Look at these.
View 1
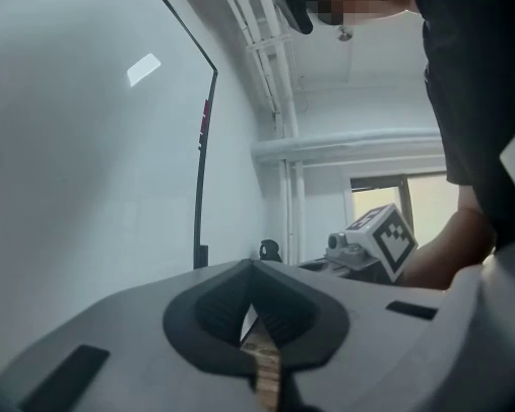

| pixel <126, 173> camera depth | 0.185 m |
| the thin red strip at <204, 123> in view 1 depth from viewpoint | 0.371 m |
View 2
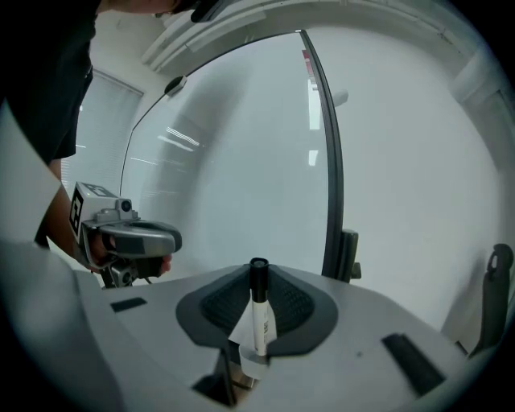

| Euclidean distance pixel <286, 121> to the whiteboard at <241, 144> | 0.089 m |
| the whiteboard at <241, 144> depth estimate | 0.206 m |
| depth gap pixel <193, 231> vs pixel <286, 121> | 0.075 m |
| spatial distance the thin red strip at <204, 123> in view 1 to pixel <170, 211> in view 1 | 0.261 m |
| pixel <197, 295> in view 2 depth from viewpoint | 0.050 m |
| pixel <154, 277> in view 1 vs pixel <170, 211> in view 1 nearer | pixel <154, 277> in view 1 |
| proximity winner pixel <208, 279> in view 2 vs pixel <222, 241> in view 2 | pixel <208, 279> in view 2 |
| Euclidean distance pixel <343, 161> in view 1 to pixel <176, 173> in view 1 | 2.024 m |
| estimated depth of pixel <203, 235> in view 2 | 0.238 m |
